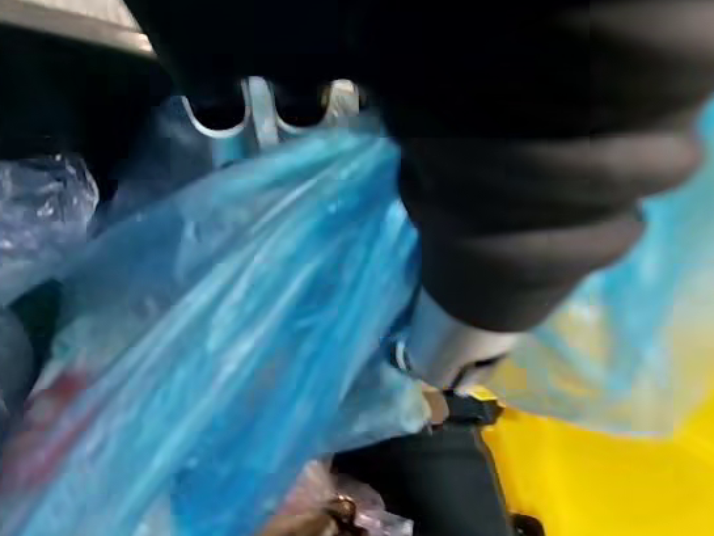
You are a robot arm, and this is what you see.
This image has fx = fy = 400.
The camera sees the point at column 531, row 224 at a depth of 2.4 inches.
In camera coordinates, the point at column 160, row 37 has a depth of 3.0 inches.
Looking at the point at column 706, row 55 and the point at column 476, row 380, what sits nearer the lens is the point at column 706, row 55.
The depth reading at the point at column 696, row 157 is 2.2 inches.
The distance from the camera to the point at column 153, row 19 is 2.8 inches.
